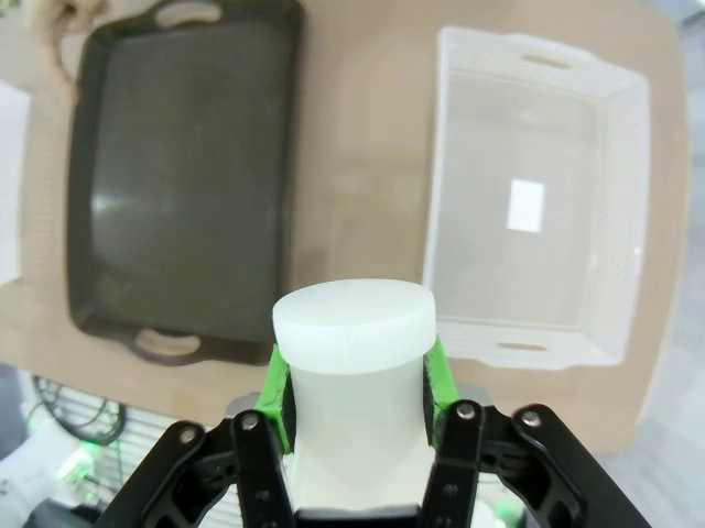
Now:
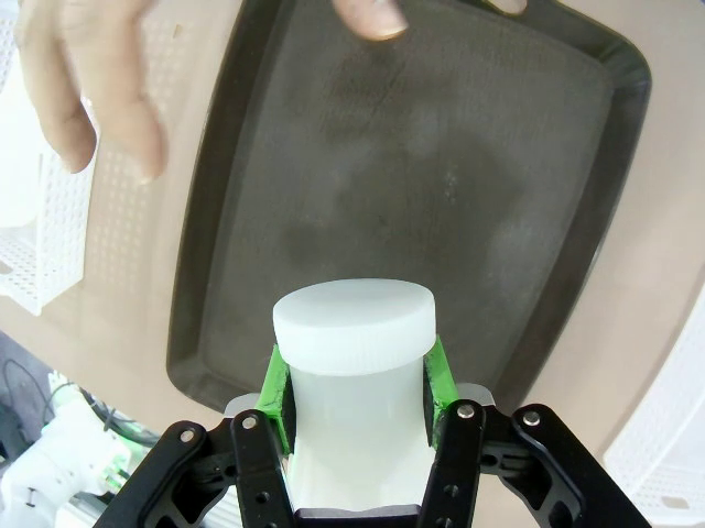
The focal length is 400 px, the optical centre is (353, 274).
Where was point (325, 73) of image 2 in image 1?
[130, 97]
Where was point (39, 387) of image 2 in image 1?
hidden
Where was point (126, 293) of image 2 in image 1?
[47, 276]
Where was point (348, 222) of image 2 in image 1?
[154, 179]
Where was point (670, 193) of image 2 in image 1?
[371, 82]
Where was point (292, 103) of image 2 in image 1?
[116, 121]
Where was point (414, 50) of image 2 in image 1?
[172, 66]
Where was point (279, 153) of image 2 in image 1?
[113, 151]
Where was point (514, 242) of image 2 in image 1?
[253, 156]
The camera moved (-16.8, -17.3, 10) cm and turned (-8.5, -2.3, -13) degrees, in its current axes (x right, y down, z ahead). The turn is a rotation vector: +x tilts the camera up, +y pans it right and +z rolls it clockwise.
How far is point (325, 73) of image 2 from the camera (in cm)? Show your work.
Match in image 1: (130, 97)
Lens distortion: too large to triangulate
Estimated depth ≈ 25.7 cm
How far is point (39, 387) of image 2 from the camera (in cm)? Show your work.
Match in image 1: hidden, so can't triangulate
Estimated depth ≈ 168.5 cm
